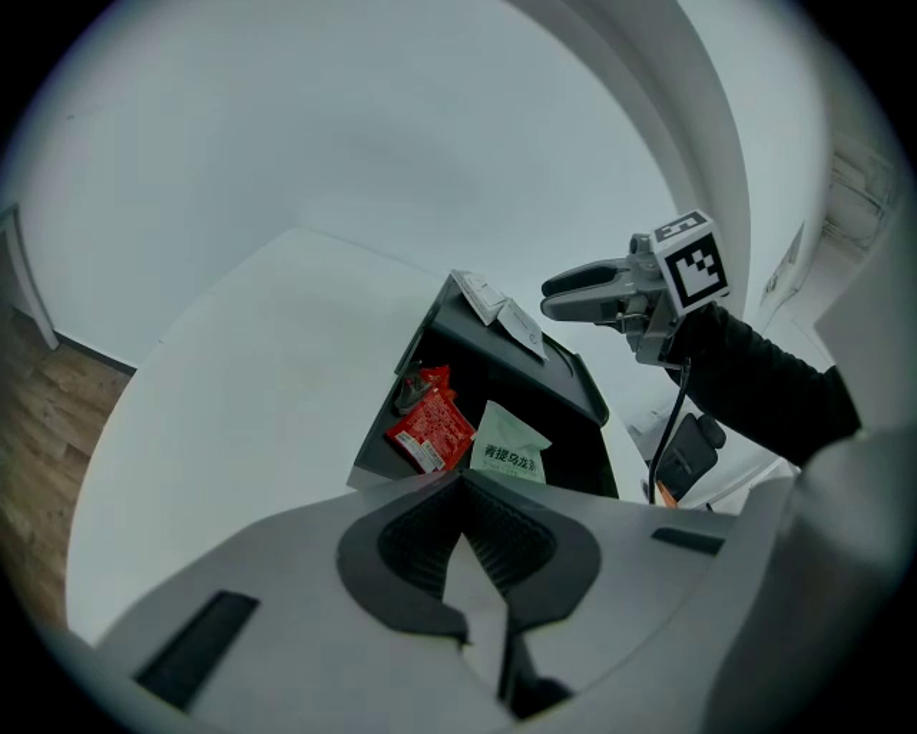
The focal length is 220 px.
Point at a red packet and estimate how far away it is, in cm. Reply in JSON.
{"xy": [434, 435], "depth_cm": 17.7}
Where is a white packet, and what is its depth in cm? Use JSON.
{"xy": [507, 447], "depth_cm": 20.4}
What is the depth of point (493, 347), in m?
0.21
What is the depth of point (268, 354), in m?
0.15
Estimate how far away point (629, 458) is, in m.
0.38
